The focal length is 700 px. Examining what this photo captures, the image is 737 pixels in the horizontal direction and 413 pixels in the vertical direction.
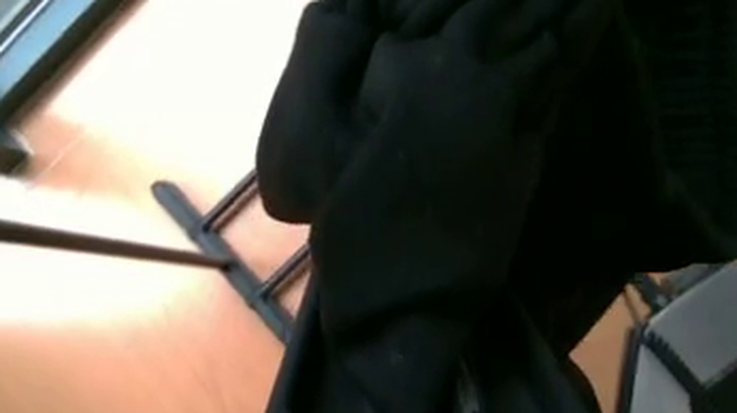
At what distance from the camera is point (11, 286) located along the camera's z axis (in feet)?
4.304

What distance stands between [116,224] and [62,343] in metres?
0.252

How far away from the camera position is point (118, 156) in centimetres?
129.1

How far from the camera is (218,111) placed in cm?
127.1

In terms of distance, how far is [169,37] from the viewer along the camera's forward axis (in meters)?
1.300

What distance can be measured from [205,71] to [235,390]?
0.583 metres

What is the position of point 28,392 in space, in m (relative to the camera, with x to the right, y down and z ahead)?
(-0.652, 0.357, 1.292)

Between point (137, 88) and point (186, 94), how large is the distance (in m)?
0.099

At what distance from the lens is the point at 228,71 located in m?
1.277

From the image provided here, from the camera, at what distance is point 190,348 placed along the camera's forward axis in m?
1.243

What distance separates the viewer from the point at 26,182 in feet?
4.319

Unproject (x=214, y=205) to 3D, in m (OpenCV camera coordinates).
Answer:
(-0.280, -0.002, 1.252)

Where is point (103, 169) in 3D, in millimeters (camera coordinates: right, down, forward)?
(-498, -70, 1294)

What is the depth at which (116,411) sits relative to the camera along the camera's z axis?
1.258m

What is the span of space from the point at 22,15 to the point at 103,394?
719 millimetres

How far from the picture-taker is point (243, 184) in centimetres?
122.8
